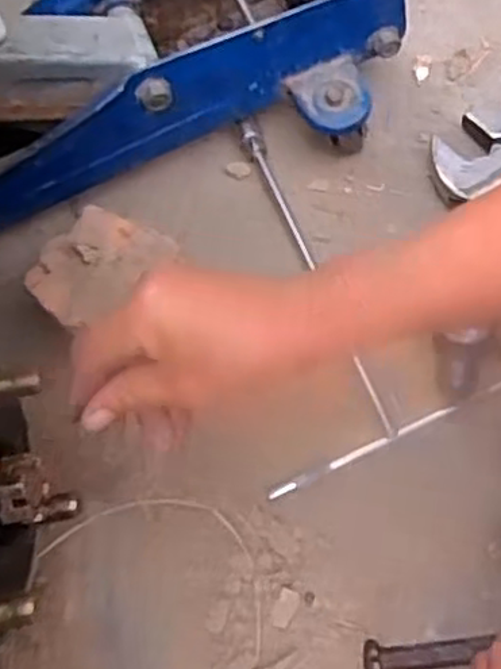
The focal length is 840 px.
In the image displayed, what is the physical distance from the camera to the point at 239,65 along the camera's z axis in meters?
0.58

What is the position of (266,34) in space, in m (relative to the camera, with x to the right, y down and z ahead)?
(0.011, -0.206, 0.561)

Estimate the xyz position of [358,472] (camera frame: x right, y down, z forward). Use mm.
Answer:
(73, 90, 567)

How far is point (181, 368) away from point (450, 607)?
0.840ft

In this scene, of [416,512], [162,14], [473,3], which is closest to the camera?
[416,512]

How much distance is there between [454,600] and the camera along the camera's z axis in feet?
1.76

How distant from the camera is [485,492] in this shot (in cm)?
54.9

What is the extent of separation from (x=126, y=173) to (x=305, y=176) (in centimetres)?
13.7

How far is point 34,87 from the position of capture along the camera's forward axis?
0.56 m

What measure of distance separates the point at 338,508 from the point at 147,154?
0.969ft

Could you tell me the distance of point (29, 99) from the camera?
562mm

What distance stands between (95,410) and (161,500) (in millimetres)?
174

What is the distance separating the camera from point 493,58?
653 millimetres

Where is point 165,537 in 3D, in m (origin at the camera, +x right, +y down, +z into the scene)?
(-0.053, 0.129, 0.574)

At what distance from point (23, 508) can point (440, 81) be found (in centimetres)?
45.7

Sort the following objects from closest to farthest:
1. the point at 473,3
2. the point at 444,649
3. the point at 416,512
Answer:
the point at 444,649 → the point at 416,512 → the point at 473,3

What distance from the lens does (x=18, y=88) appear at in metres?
0.55

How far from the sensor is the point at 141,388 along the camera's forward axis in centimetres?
41.2

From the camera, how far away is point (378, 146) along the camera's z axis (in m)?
0.64

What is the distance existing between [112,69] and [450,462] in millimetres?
346

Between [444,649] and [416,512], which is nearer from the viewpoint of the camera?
[444,649]

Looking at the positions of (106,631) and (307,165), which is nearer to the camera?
(106,631)

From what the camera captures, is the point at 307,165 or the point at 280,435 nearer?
the point at 280,435
